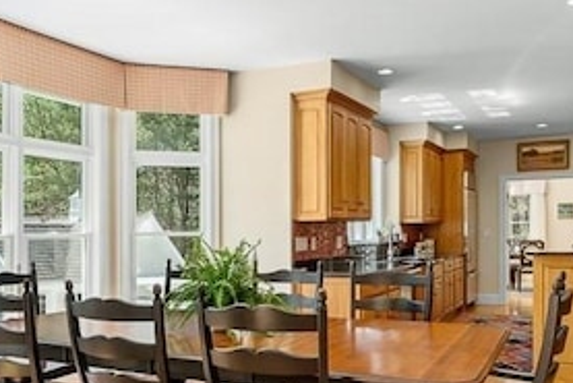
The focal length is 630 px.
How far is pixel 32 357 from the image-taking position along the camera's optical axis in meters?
2.54

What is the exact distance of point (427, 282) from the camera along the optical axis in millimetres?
3326

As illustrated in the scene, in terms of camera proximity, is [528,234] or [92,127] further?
[528,234]

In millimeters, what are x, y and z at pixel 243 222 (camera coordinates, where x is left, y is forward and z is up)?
(374, 5398, -272)

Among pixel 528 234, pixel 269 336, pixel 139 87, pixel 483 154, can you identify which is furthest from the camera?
pixel 528 234

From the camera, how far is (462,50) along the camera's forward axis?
4933mm

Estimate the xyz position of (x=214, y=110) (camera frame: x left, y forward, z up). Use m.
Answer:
(0.62, 5.39, 0.68)

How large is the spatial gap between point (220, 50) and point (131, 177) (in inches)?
50.9

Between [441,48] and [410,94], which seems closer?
[441,48]

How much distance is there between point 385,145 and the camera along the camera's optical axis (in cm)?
828

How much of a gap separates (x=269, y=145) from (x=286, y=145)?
0.52 feet

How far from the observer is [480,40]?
467 cm

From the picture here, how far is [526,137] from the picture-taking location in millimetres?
9703

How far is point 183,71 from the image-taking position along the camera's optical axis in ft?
17.5

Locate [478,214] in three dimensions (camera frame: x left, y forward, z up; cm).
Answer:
(-307, 1008, -38)

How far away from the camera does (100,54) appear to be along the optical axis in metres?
5.02

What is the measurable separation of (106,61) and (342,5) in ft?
6.97

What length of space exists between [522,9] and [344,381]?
2856mm

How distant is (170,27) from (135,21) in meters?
0.24

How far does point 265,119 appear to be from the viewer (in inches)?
212

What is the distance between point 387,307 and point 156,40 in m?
2.57

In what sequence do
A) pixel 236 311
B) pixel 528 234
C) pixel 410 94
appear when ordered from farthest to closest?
pixel 528 234, pixel 410 94, pixel 236 311

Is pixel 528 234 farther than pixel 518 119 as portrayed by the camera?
Yes
